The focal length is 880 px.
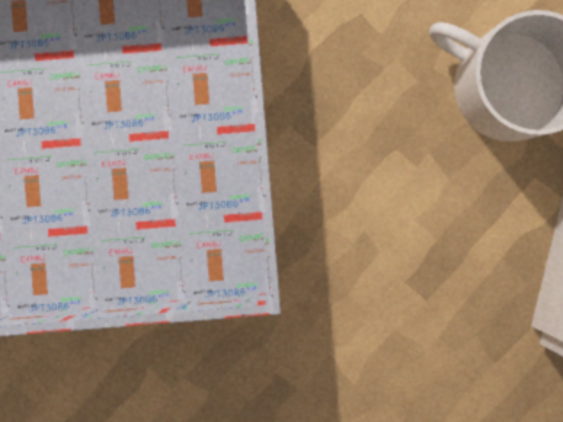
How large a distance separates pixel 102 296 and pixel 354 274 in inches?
8.05

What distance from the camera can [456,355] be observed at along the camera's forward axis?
0.721m

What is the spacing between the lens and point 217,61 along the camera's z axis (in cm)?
71.4

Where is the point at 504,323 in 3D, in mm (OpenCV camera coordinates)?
(179, 91, 721)

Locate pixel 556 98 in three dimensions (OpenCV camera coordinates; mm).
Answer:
(221, -91, 715)

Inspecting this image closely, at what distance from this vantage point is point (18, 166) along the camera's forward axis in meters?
0.713

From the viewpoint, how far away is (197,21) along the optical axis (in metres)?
0.713

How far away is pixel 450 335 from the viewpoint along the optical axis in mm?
721

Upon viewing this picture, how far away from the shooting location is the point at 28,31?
0.712 m

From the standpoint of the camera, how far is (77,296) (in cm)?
71.5

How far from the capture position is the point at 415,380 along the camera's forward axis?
72.1 centimetres

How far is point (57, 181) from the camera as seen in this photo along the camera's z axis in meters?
0.714

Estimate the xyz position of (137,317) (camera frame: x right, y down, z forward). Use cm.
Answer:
(-10.3, 7.7, 63.4)

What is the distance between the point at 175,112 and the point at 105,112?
5.7cm
